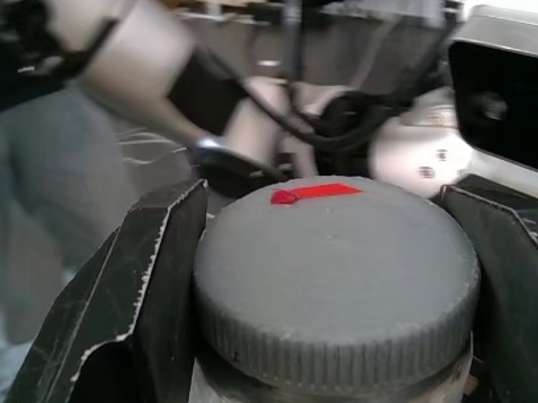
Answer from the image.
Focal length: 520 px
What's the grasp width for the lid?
4.1cm
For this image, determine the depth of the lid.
8.0cm
